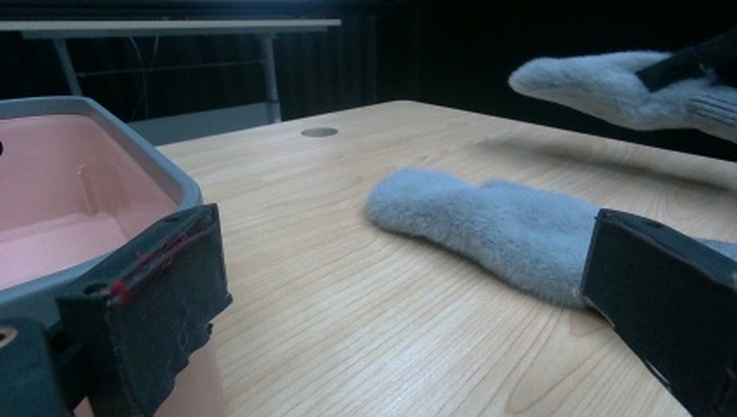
How much distance separates the camera from the pink tub at (79, 186) in mm?
Answer: 280
Kindly provide the distance between the point at (157, 268) and the pink tub at (79, 186). (Unit: mm)
Answer: 284
How far is the point at (736, 231) from where the picture was taken in mm?
Answer: 260
Give me the depth of the point at (310, 230). (Unit: mm)
Answer: 273
What's the straight distance from the point at (310, 230) over to the point at (235, 160) in mm?
Answer: 188
Which is the more distant of the point at (235, 160) and the point at (94, 171)?
Answer: point at (235, 160)
From where this photo was taken, how far away is the point at (369, 240) in mm?
Answer: 259
Give the depth of the point at (492, 308) relative to the camera. (Unit: mm)
Answer: 195
